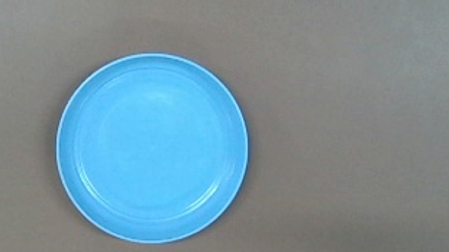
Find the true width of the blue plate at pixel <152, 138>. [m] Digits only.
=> 0.198
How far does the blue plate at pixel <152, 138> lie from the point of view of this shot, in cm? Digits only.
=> 59.8
